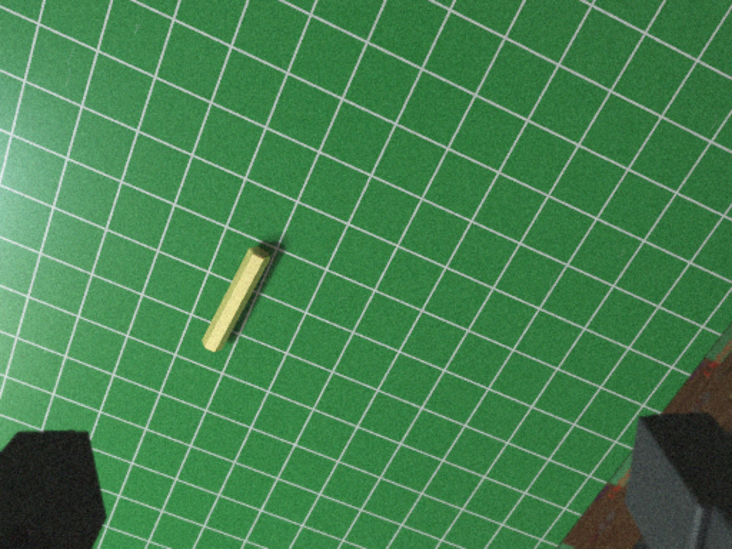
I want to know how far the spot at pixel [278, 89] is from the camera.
roughly 21.6 centimetres
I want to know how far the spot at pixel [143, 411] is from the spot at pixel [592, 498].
roughly 18.6 centimetres
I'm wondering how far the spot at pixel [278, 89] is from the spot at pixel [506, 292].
roughly 10.6 centimetres
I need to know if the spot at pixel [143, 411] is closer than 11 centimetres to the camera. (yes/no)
no
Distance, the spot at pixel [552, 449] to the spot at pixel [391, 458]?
roughly 6.4 centimetres
